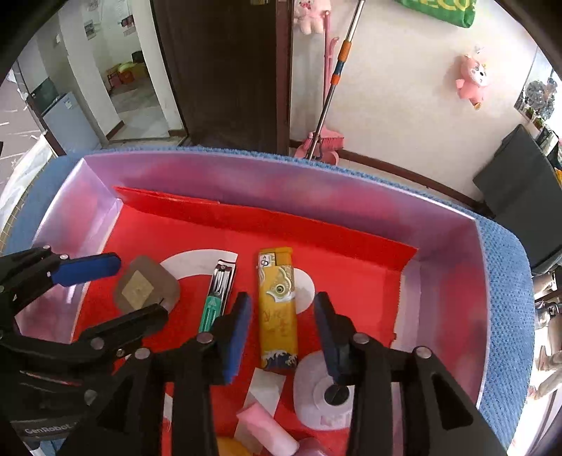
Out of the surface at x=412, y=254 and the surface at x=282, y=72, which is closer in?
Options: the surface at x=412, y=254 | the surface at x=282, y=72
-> the surface at x=412, y=254
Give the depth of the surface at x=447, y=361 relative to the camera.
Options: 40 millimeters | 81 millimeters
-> 81 millimeters
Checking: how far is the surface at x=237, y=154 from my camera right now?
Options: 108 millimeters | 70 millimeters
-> 108 millimeters
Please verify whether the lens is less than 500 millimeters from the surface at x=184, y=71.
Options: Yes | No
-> No
